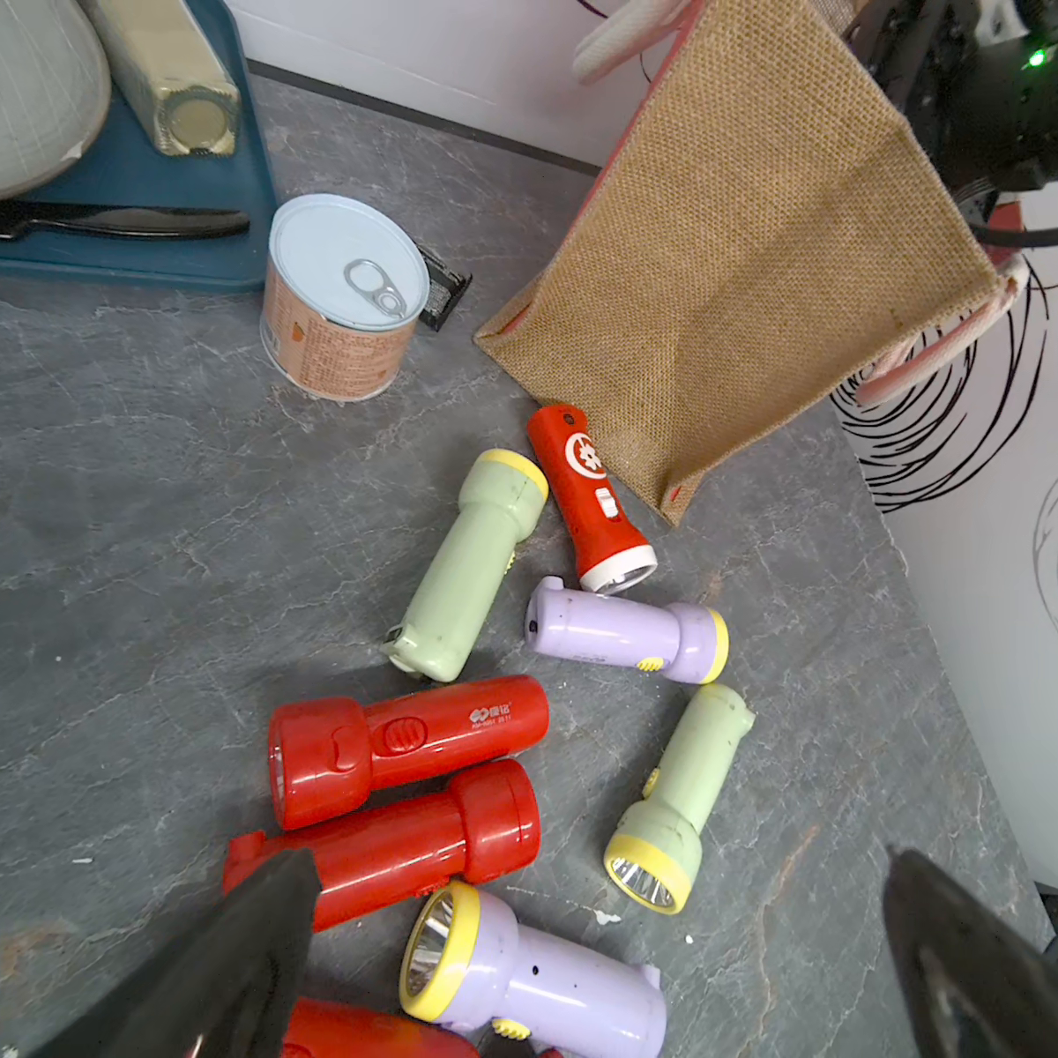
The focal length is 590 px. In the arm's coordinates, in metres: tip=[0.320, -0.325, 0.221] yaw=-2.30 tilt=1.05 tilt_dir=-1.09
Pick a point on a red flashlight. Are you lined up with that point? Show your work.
Red flashlight: at (344, 751)
Spot straight below the gripper: (359, 863)
Gap right in the picture: about -0.014 m
Gap up in the picture: about 0.037 m
Picture right, in the arm's axes = (cos(yaw), sin(yaw)) = (cos(-2.30), sin(-2.30)) = (-0.666, -0.746)
Picture up, in the arm's axes = (-sin(yaw), cos(yaw)) = (0.746, -0.666)
Move = gap right * picture right + gap up * picture up = -0.014 * (-0.666, -0.746) + 0.037 * (0.746, -0.666) = (0.037, -0.014) m
Target = tip + move = (0.320, -0.325) + (0.037, -0.014) = (0.357, -0.339) m
Distance to move = sqrt(0.037^2 + (-0.014)^2) = 0.040 m
Lined up (within 0.02 m)? 0.040 >= 0.02, so no
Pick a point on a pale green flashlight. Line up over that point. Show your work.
Pale green flashlight: at (655, 843)
Spot straight below the gripper: (359, 863)
Gap right in the picture: about 0.138 m
Gap up in the picture: about 0.008 m
Picture right, in the arm's axes = (cos(yaw), sin(yaw)) = (cos(-2.30), sin(-2.30)) = (-0.666, -0.746)
Picture up, in the arm's axes = (-sin(yaw), cos(yaw)) = (0.746, -0.666)
Move = gap right * picture right + gap up * picture up = 0.138 * (-0.666, -0.746) + 0.008 * (0.746, -0.666) = (-0.086, -0.108) m
Target = tip + move = (0.320, -0.325) + (-0.086, -0.108) = (0.234, -0.433) m
Distance to move = sqrt((-0.086)^2 + (-0.108)^2) = 0.138 m
Lined up already (within 0.02 m)? 0.138 >= 0.02, so no
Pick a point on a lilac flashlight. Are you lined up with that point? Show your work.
Lilac flashlight: at (673, 641)
Spot straight below the gripper: (359, 863)
Gap right in the picture: about 0.157 m
Gap up in the picture: about 0.108 m
Picture right, in the arm's axes = (cos(yaw), sin(yaw)) = (cos(-2.30), sin(-2.30)) = (-0.666, -0.746)
Picture up, in the arm's axes = (-sin(yaw), cos(yaw)) = (0.746, -0.666)
Move = gap right * picture right + gap up * picture up = 0.157 * (-0.666, -0.746) + 0.108 * (0.746, -0.666) = (-0.024, -0.189) m
Target = tip + move = (0.320, -0.325) + (-0.024, -0.189) = (0.296, -0.514) m
Distance to move = sqrt((-0.024)^2 + (-0.189)^2) = 0.191 m
Lined up (within 0.02 m)? 0.191 >= 0.02, so no
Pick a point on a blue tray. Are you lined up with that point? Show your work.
Blue tray: at (121, 174)
Spot straight below the gripper: (359, 863)
Gap right in the picture: about -0.167 m
Gap up in the picture: about 0.298 m
Picture right, in the arm's axes = (cos(yaw), sin(yaw)) = (cos(-2.30), sin(-2.30)) = (-0.666, -0.746)
Picture up, in the arm's axes = (-sin(yaw), cos(yaw)) = (0.746, -0.666)
Move = gap right * picture right + gap up * picture up = -0.167 * (-0.666, -0.746) + 0.298 * (0.746, -0.666) = (0.334, -0.074) m
Target = tip + move = (0.320, -0.325) + (0.334, -0.074) = (0.654, -0.399) m
Distance to move = sqrt(0.334^2 + (-0.074)^2) = 0.342 m
Lined up (within 0.02 m)? 0.342 >= 0.02, so no
